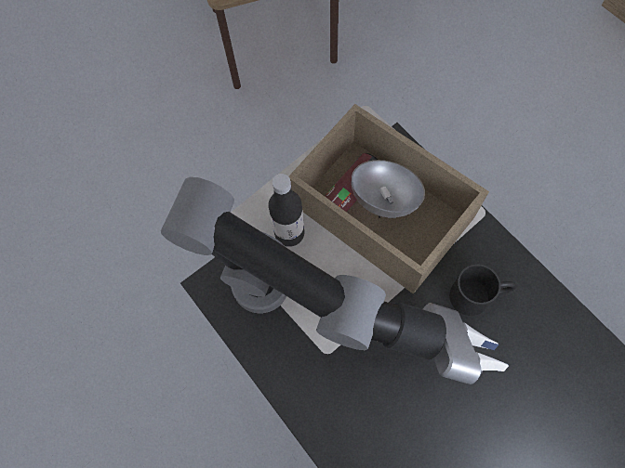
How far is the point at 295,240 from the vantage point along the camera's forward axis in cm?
120.5

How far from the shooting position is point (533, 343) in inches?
45.25

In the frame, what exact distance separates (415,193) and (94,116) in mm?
1560

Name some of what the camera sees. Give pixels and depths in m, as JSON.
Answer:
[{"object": "bottle", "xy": [285, 212], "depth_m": 1.082}, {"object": "mug", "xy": [477, 290], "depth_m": 1.183}, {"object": "bowl", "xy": [394, 182], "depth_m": 1.229}]

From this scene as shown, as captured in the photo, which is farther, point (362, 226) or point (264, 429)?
point (264, 429)

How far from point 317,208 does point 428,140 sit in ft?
3.860

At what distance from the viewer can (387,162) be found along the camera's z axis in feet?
4.003

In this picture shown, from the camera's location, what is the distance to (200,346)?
199.2 cm

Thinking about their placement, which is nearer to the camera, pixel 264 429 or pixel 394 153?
pixel 394 153

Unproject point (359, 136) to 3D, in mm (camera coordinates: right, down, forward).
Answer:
(95, -199, 1267)

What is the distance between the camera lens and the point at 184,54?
2410 mm

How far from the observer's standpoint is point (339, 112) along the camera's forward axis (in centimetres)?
229.4

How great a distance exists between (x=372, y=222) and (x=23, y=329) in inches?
54.47

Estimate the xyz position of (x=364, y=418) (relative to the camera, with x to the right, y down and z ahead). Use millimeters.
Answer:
(91, 326, 1107)

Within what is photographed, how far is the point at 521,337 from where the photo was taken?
1153 millimetres

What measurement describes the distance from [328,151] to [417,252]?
0.847ft

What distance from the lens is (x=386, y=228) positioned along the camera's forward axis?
4.042ft

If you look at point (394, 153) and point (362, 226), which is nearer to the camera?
point (362, 226)
